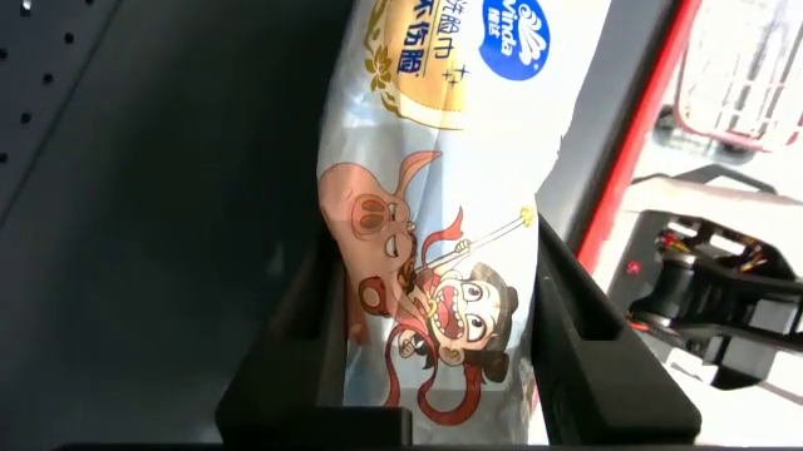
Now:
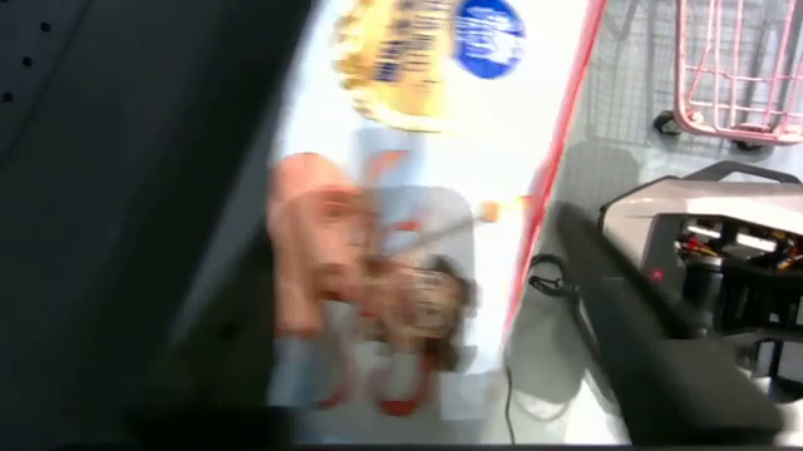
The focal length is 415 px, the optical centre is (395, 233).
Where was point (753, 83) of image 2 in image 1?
[749, 86]
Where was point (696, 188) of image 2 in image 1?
[683, 188]
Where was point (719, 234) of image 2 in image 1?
[695, 233]
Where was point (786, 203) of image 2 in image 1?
[759, 211]
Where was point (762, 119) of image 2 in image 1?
[753, 125]
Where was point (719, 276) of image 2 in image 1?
[690, 273]
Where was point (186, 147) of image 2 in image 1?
[246, 150]
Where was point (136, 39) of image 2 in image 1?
[192, 21]
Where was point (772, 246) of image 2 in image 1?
[740, 249]
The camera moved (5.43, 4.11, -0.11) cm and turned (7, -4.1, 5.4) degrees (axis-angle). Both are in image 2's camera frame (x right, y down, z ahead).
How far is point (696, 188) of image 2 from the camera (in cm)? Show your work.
Match in image 1: (683, 188)
Lens distortion: small
Corrected for the turn = (683, 188) rotated by (-7, 4.1, -5.4) degrees = (723, 208)
Disparity in x = 723 − 696 = 27 px
Pixels from centre = 723 − 395 = 328 px
Depth = (focal length × move right − pixels from centre × move ahead) ÷ disparity = (415 × 5.43 − 328 × (-0.11)) ÷ 27 = (2253.45 − (-36.08)) ÷ 27 = 2289.53 ÷ 27 = 84.8 cm
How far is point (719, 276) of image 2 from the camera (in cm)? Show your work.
Match in image 1: (690, 273)
Lens distortion: small
Corrected for the turn = (690, 273) rotated by (-7, 4.1, -5.4) degrees = (748, 297)
Disparity in x = 748 − 719 = 29 px
Pixels from centre = 748 − 395 = 353 px
Depth = (focal length × move right − pixels from centre × move ahead) ÷ disparity = (415 × 5.43 − 353 × (-0.11)) ÷ 29 = (2253.45 − (-38.83)) ÷ 29 = 2292.28 ÷ 29 = 79.0 cm
